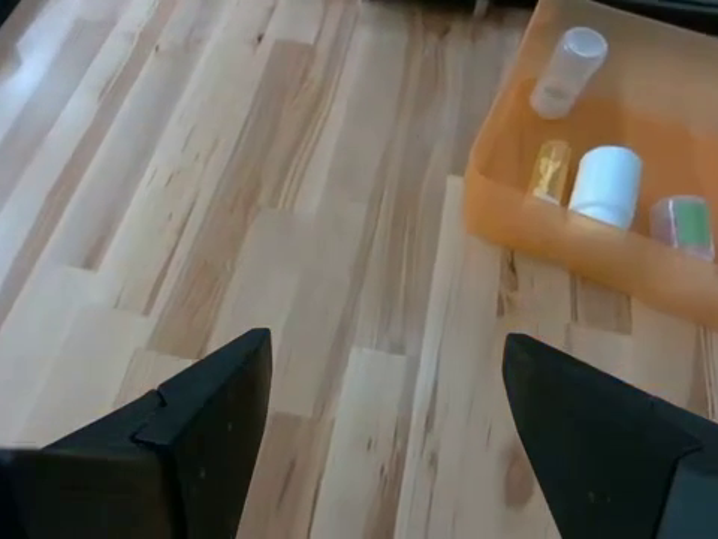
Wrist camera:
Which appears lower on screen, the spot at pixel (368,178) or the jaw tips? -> the jaw tips
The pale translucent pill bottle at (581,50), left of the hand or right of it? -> right
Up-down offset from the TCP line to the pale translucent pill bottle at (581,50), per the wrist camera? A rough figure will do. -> 9 cm up
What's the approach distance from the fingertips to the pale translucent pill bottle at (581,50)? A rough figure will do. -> 27 cm
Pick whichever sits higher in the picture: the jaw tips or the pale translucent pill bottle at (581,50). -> the pale translucent pill bottle at (581,50)
